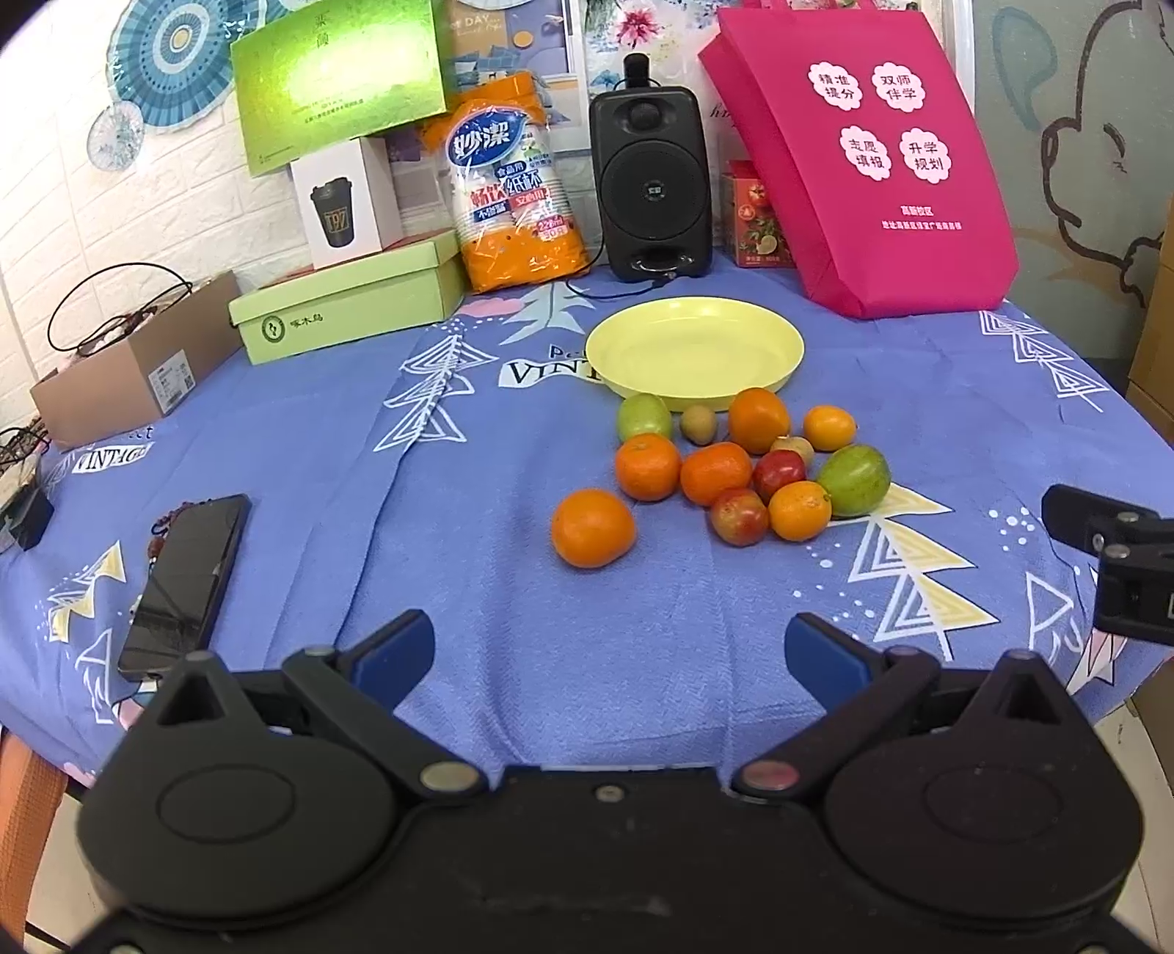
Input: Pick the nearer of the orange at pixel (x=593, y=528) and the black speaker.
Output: The closer one is the orange.
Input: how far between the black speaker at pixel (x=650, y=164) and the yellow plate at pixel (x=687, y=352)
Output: 23.9 cm
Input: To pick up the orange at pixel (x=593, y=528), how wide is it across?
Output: About 4.3 cm across.
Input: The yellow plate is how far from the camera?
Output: Roughly 46.5 cm.
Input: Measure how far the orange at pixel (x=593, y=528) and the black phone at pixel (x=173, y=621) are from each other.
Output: Somewhere around 28.0 cm.
